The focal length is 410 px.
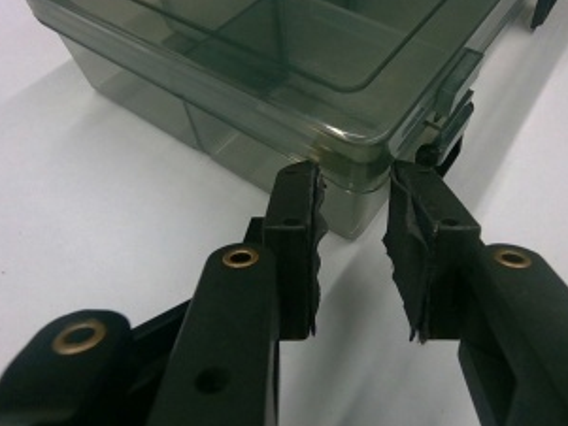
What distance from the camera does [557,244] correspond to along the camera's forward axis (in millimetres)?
122

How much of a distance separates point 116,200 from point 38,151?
0.132ft

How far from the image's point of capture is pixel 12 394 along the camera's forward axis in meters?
0.050

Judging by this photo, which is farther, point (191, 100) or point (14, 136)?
point (14, 136)

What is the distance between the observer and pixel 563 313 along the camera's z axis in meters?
0.050

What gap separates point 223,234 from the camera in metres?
0.134

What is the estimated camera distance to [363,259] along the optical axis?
0.410 feet

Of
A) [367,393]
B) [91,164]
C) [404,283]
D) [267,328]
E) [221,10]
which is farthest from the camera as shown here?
[91,164]

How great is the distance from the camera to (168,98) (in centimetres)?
13.3

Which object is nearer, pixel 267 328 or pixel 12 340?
pixel 267 328

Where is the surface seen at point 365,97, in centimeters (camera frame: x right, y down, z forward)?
(2.0, -2.8, 9.7)

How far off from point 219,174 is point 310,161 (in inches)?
2.16

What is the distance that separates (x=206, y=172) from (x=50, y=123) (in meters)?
0.068

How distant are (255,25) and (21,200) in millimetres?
97

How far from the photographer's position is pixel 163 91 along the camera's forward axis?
0.132 m

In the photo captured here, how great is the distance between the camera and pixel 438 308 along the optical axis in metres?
0.071

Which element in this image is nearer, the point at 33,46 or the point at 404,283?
the point at 404,283

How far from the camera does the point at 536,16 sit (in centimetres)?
17.3

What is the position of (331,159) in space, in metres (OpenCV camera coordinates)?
(0.011, -0.013, 0.097)

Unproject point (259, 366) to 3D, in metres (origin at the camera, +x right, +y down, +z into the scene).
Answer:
(-0.003, 0.018, 0.049)

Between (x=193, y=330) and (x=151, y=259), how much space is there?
0.081 meters

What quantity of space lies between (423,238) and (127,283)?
3.60 inches

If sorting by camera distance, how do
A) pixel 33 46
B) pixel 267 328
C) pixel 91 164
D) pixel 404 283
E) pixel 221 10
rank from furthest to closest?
pixel 33 46, pixel 91 164, pixel 221 10, pixel 404 283, pixel 267 328
